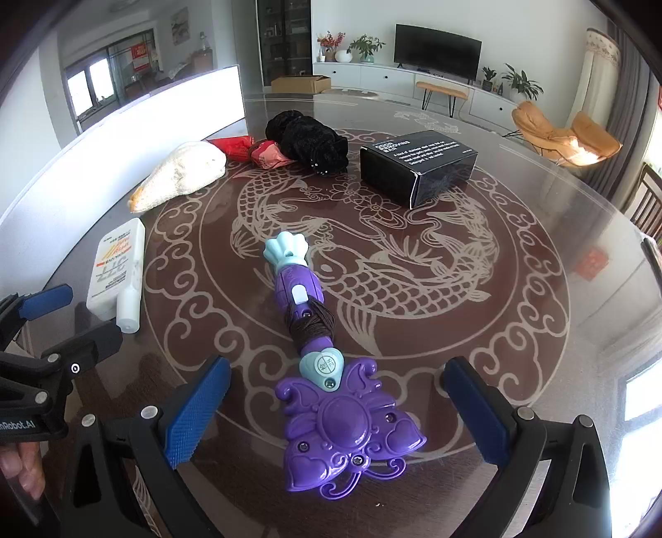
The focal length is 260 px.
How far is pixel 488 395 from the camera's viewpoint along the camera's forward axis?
0.073 metres

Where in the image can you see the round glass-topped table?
(538, 232)

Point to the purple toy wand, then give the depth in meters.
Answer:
(331, 397), 0.088 meters

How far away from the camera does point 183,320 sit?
12.9 cm

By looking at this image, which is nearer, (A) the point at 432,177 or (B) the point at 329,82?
(A) the point at 432,177

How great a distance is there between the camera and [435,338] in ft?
0.406

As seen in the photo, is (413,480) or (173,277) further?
(173,277)

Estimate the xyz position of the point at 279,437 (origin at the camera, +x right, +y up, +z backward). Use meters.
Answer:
(-0.024, -0.067, -0.096)

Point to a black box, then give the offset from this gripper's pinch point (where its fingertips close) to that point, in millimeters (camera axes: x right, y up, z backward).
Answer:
(418, 166), offset (59, 122, -34)

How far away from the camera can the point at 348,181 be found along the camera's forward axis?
0.683ft

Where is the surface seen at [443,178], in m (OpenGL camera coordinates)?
(0.087, 0.086, -0.179)

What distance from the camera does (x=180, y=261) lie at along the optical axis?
0.512 ft

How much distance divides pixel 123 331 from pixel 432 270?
199 mm

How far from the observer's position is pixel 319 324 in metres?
0.106

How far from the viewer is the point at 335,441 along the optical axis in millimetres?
77

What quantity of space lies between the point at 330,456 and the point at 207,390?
0.174 ft

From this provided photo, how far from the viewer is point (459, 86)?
5.522 ft

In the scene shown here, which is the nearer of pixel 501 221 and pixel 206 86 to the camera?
pixel 501 221

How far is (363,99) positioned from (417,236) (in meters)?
0.416

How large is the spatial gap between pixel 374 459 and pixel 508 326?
0.109m
